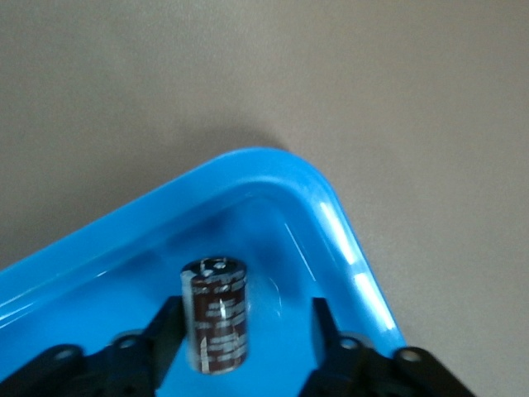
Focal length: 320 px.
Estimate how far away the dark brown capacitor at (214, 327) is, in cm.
14.2
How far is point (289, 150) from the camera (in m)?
0.157
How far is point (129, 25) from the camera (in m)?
0.143
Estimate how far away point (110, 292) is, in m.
0.158
